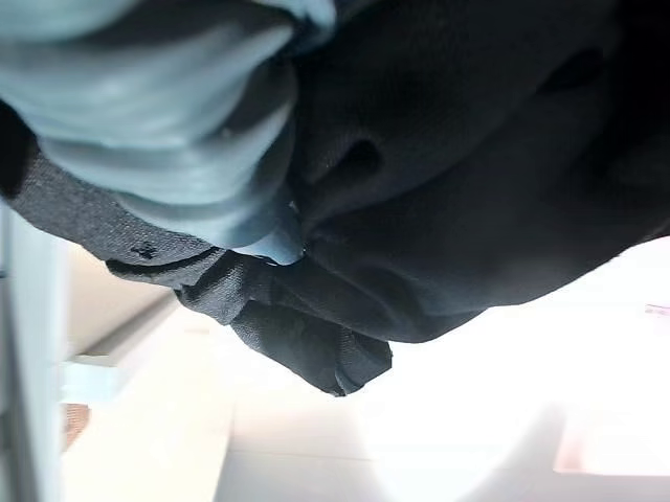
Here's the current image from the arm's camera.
**Pixel 428,122 is how far from the camera?**
7.1 centimetres

**distance from camera to pixel 601,32?**
6.3 centimetres

**What's the distance from my viewpoint to pixel 445,160?**
7.6 centimetres

